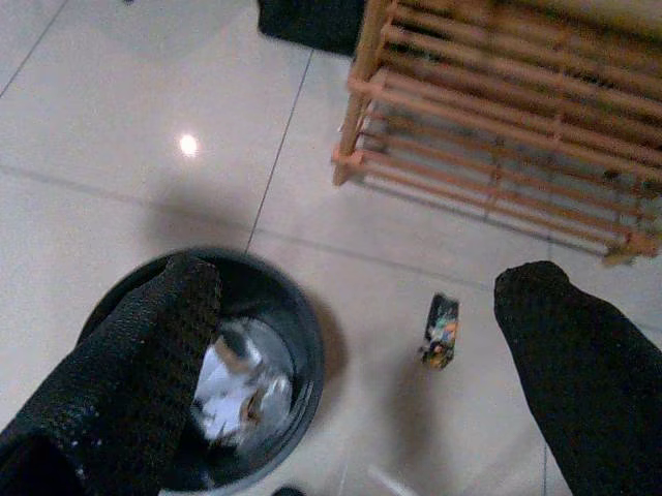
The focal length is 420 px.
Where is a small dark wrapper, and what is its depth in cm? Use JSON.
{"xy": [442, 331], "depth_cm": 66.8}
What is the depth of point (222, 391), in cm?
57.5
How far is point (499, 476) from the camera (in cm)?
61.7
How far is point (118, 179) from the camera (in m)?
0.74
